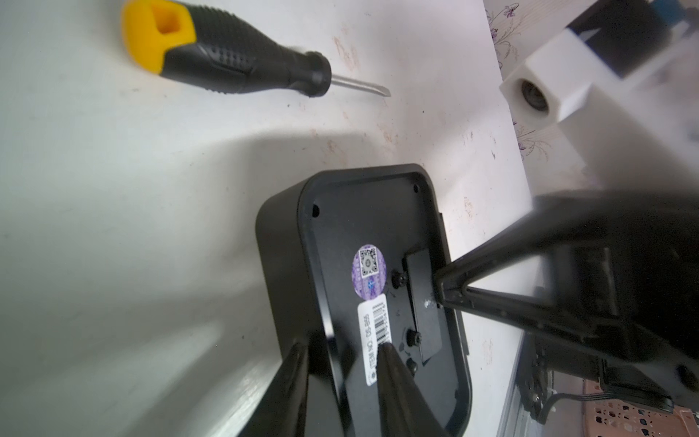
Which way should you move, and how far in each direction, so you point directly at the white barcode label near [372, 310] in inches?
0.4 in right, then 0.3 in up

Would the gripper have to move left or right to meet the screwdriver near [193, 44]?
Left

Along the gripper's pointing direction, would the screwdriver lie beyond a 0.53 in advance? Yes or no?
Yes

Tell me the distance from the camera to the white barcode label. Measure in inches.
About 4.1 in

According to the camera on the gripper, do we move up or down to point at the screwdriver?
Up

